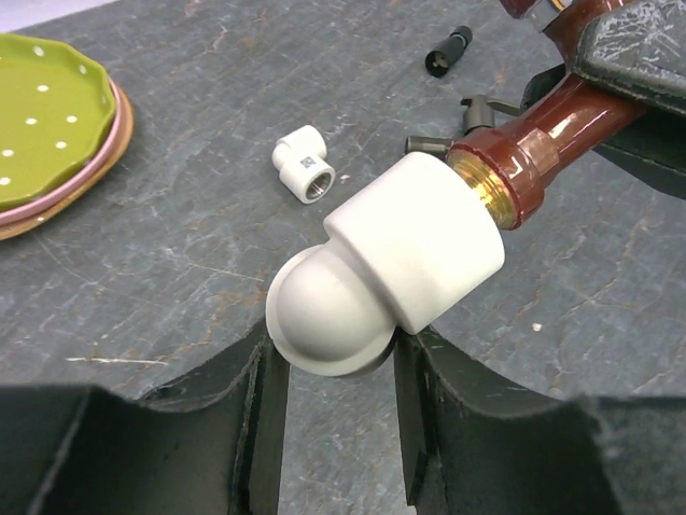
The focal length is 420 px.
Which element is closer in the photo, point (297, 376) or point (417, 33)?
point (297, 376)

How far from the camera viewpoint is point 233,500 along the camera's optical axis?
7.2 cm

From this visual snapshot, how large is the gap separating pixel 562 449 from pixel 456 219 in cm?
6.0

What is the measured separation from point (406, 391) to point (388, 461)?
7.45 inches

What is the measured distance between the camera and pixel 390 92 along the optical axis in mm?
440

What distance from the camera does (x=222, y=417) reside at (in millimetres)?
61

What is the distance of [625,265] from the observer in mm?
356

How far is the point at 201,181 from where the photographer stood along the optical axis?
0.368m

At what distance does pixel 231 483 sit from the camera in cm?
6.6

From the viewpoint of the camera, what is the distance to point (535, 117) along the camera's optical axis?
10.7 cm

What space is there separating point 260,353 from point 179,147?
338 millimetres

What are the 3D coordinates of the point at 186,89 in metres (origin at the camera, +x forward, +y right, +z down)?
(0.420, -0.155, -0.166)

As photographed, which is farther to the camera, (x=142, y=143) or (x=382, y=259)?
(x=142, y=143)

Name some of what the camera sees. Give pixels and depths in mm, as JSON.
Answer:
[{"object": "white elbow", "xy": [403, 252], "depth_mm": 92}]

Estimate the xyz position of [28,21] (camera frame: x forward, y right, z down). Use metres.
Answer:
(0.451, -0.334, -0.251)

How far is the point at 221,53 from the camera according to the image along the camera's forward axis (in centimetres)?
45.0

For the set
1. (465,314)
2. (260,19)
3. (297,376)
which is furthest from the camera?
(260,19)

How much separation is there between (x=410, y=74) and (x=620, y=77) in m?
0.393
